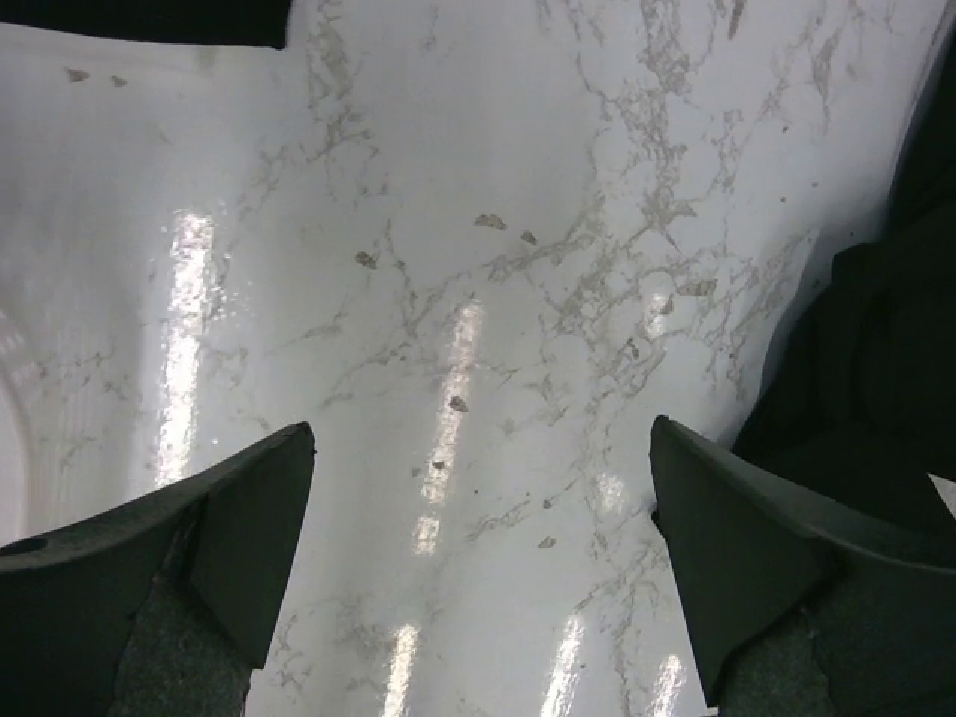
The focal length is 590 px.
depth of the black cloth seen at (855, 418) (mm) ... 333
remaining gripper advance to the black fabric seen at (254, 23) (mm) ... 119
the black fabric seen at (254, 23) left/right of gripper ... left
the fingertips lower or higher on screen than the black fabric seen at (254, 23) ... lower
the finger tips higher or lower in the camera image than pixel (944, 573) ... higher
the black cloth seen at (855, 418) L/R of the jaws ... right
